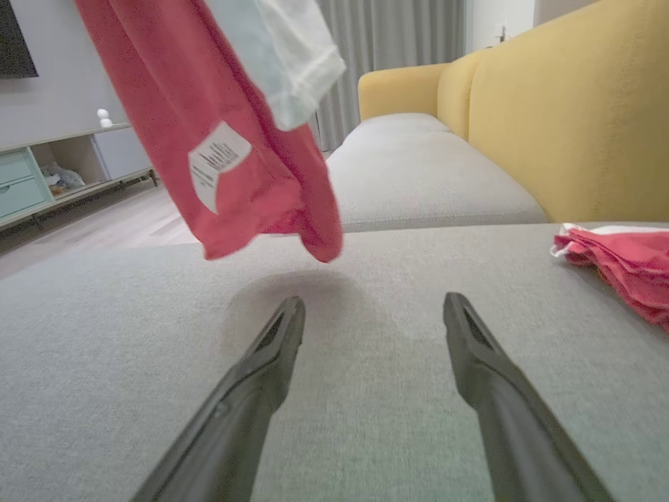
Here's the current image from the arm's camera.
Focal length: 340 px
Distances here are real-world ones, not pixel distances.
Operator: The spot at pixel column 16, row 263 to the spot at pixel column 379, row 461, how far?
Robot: It's about 223.9 centimeters.
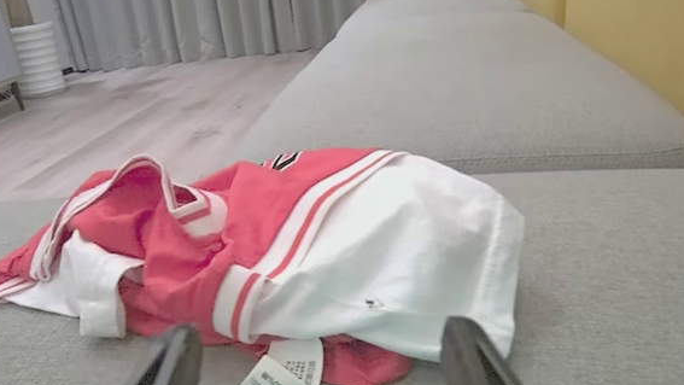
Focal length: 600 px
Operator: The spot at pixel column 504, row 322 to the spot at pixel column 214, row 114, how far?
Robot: It's about 237.7 centimeters.
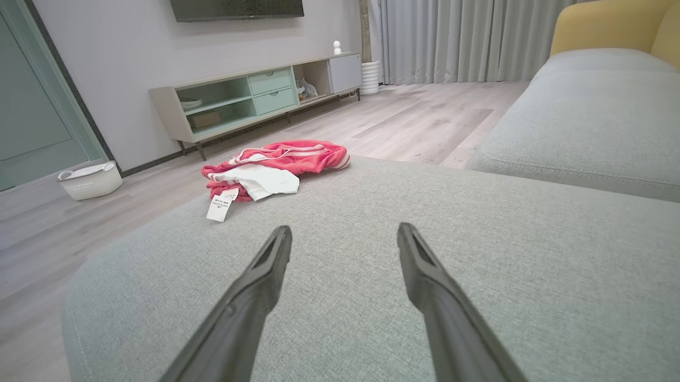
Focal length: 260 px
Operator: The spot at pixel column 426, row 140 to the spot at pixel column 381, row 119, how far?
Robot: It's about 67.5 centimeters.
